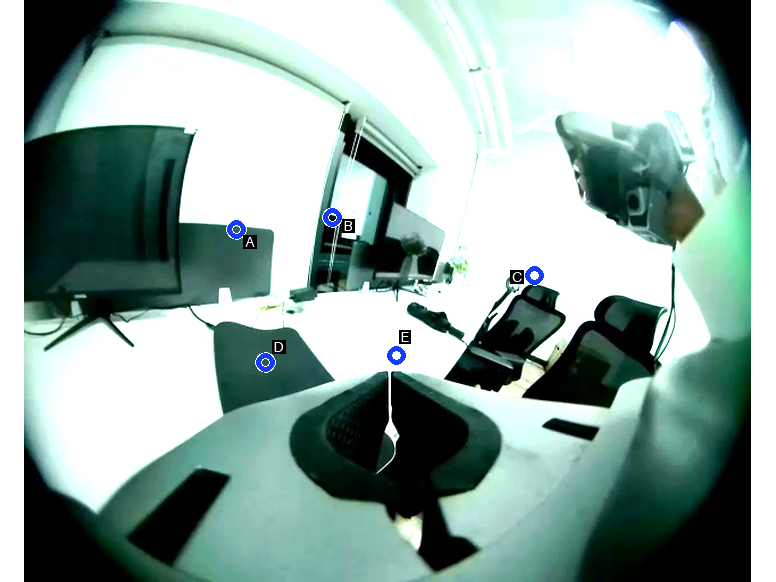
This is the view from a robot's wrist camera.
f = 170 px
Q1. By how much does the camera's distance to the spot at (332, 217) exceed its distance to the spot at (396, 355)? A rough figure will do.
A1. 0.57 metres

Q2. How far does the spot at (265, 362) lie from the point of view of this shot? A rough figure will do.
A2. 0.32 metres

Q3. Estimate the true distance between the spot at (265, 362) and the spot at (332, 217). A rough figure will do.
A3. 0.98 metres

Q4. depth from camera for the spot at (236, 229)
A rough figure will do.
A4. 0.42 metres

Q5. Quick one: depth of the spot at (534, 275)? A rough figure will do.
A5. 2.03 metres

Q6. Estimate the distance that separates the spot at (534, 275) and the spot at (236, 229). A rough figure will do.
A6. 3.08 metres

